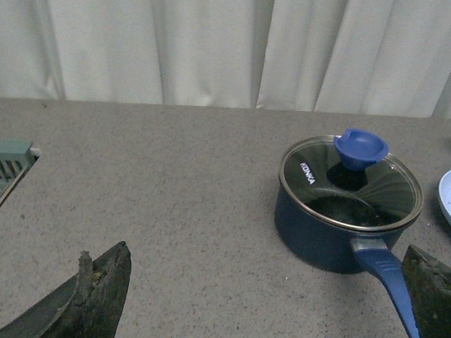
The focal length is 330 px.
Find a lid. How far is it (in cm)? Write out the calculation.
Position in the image: (328, 187)
Edges: (280, 163), (421, 208)
Apparent size = sqrt((421 - 280)^2 + (208 - 163)^2) = 148 px
Actual size ≈ 16.6 cm
Distance = focal length * actual size / apparent size = 330 * 16.6 / 148 = 37.0 cm
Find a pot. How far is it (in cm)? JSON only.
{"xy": [350, 177], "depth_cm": 38.3}
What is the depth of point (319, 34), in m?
0.610
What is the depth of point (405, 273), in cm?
9.9
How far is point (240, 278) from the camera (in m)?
0.382
